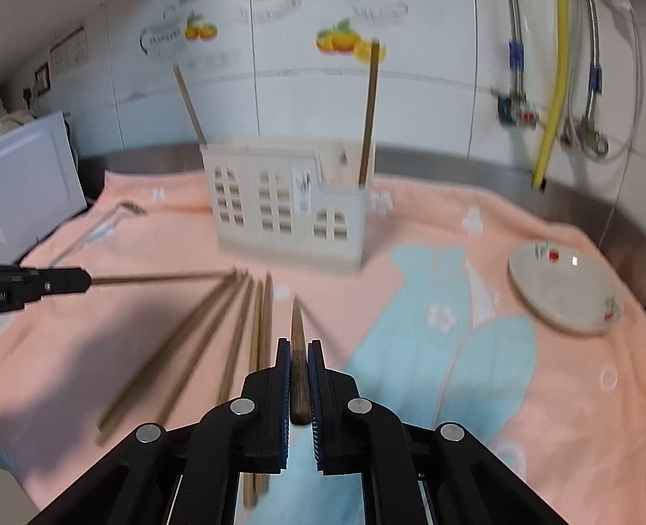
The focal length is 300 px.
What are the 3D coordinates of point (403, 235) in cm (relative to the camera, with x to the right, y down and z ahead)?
(11.8, -3.9, 42.8)

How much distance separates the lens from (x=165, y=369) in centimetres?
23.1

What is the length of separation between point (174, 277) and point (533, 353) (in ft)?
1.382

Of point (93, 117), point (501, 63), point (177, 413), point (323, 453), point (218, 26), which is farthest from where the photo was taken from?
point (93, 117)

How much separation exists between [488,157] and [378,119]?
0.178 m

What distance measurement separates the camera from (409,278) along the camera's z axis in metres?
0.351

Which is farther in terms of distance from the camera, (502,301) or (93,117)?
(93,117)

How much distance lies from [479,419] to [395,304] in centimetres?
15.1

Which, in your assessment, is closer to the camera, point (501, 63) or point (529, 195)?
point (501, 63)

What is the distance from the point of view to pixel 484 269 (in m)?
0.368

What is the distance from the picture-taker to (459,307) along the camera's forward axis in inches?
12.15

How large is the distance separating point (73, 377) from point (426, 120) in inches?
21.36

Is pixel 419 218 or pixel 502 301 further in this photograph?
pixel 419 218

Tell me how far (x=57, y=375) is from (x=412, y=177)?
51.4cm

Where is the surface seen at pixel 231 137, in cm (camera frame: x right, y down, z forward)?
(-15.2, -21.5, 46.9)

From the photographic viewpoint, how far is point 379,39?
33.5 centimetres

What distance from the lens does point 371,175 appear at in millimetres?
311

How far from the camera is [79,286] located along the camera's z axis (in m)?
0.168

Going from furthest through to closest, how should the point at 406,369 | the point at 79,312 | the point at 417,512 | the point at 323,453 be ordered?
1. the point at 79,312
2. the point at 406,369
3. the point at 323,453
4. the point at 417,512

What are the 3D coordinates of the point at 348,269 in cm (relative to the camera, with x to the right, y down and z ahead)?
(3.0, 0.8, 35.0)

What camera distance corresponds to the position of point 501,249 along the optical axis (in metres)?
0.392

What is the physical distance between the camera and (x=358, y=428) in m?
0.068

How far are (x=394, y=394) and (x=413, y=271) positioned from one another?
0.581ft
